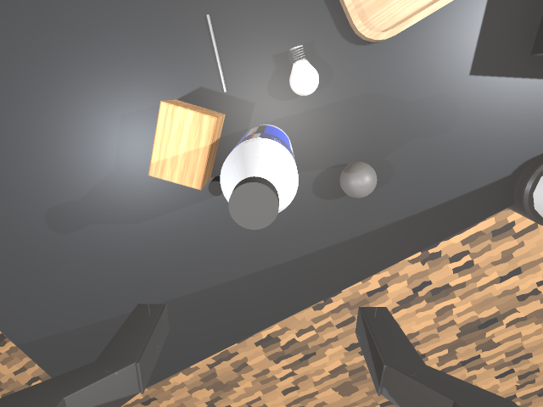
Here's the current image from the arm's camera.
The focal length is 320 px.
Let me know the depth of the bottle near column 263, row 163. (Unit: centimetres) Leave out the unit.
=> 21.3
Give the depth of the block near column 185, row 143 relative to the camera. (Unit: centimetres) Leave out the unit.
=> 31.2
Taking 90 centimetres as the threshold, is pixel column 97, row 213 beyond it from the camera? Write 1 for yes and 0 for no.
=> 0
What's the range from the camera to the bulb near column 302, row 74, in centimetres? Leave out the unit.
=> 30.9
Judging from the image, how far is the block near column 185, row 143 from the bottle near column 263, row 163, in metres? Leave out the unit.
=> 0.130
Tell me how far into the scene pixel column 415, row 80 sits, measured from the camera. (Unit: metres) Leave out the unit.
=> 0.336
